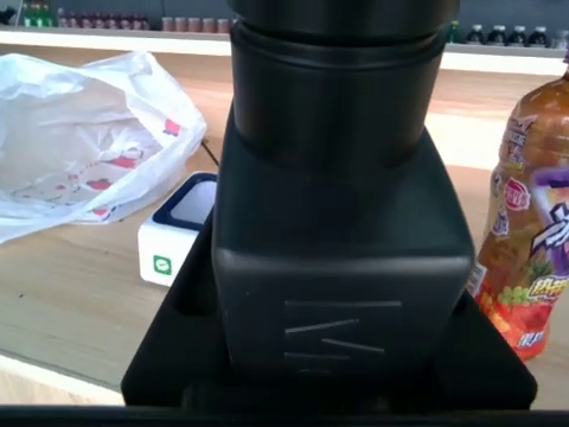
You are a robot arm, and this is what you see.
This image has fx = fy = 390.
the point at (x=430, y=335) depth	0.06 meters
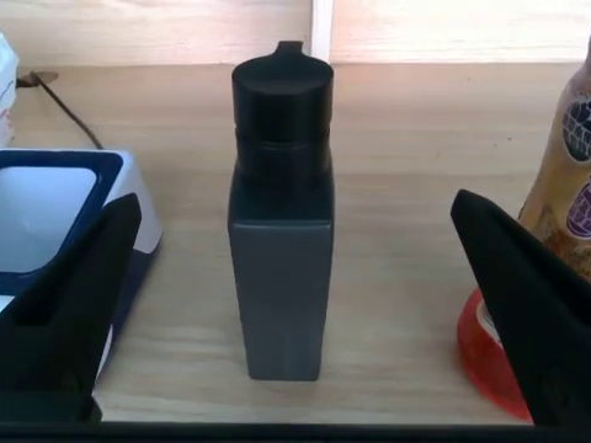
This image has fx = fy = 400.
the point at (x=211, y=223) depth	0.26 meters
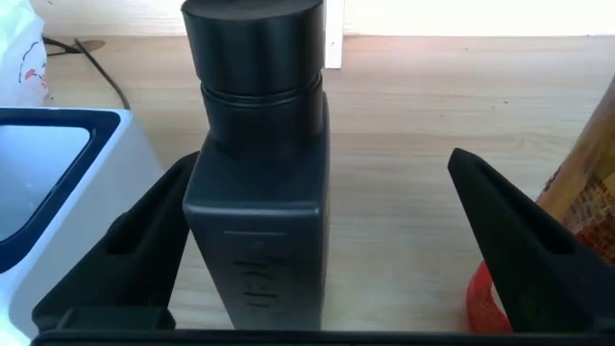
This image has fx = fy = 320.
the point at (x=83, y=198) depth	0.13 meters
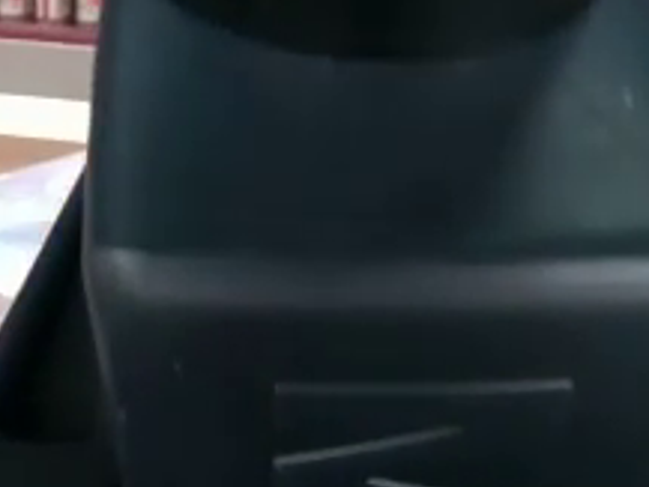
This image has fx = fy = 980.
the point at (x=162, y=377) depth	0.06 meters
